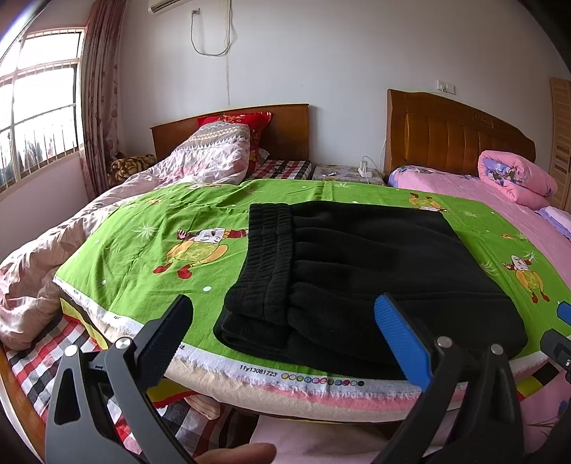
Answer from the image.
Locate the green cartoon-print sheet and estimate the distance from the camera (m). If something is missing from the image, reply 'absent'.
(x=150, y=250), 0.3 m
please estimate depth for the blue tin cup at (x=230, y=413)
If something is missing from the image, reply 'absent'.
absent
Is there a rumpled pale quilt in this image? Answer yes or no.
yes
